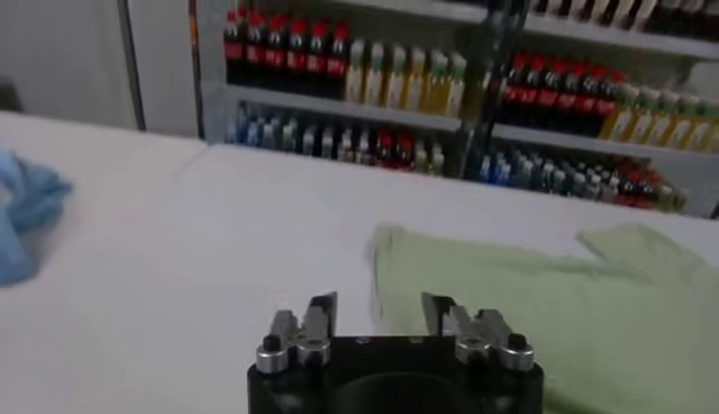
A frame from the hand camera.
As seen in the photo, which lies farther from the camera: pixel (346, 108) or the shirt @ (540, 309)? pixel (346, 108)
